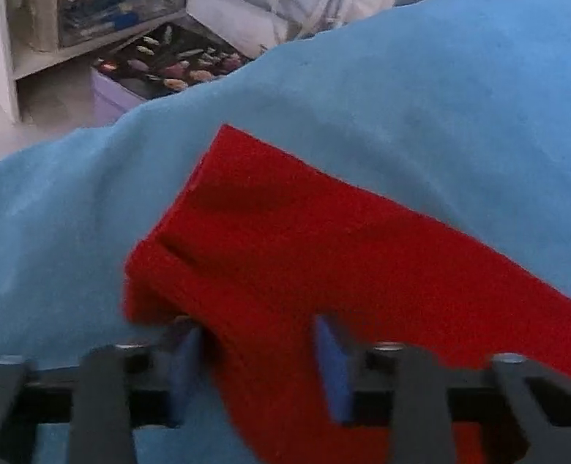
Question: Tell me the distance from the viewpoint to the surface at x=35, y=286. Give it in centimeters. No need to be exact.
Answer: The camera is 15 centimeters from the surface at x=35, y=286.

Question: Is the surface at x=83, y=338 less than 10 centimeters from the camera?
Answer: no

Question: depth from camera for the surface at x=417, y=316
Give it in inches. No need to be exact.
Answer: Somewhere near 7 inches.

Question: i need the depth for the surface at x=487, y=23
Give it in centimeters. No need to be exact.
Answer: 31 centimeters, roughly.

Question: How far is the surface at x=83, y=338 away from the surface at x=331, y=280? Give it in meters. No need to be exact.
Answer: Just about 0.08 meters.

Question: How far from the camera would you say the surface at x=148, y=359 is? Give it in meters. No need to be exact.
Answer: About 0.10 meters.

